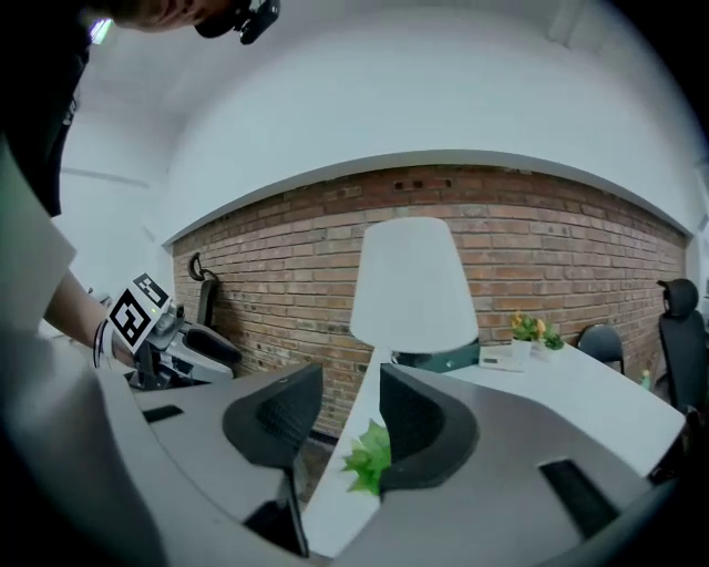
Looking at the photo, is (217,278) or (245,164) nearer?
(245,164)

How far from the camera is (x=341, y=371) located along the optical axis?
0.745 metres

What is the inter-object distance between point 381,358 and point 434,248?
0.459 meters

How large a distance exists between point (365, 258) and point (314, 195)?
0.627 metres

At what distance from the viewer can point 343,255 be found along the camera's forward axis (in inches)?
27.66

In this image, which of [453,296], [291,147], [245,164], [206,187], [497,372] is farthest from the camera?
[206,187]

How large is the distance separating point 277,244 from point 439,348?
33.28 inches

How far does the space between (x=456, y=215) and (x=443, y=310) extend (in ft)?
1.781

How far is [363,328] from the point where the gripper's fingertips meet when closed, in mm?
129

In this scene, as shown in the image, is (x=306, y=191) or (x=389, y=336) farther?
(x=306, y=191)

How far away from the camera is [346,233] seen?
69.3 cm

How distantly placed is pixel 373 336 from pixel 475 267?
557mm

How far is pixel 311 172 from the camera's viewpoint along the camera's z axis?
58.0 centimetres

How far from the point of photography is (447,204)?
0.558 metres

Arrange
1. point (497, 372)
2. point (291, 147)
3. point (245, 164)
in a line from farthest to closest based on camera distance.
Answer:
1. point (245, 164)
2. point (291, 147)
3. point (497, 372)

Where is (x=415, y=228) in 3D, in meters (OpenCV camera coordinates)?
(0.086, -0.072, 0.211)

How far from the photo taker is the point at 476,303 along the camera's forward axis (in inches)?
21.56

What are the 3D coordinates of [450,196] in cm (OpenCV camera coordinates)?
(37.7, -33.0, 55.0)

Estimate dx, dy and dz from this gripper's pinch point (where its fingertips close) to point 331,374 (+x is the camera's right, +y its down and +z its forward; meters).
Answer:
(-0.092, 0.403, 0.658)

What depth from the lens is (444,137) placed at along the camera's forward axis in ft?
1.350

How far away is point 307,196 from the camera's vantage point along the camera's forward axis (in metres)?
0.739

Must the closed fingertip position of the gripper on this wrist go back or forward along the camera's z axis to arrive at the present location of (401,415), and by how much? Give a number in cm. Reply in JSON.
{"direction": "back", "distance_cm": 2.4}

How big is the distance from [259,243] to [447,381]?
3.278ft

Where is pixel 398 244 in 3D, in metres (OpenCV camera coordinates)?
(0.062, -0.052, 0.219)

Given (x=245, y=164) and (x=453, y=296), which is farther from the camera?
(x=245, y=164)

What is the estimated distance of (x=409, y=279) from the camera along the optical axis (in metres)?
0.203

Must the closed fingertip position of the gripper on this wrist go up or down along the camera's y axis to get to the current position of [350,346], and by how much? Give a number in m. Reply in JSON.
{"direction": "down", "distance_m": 0.230}
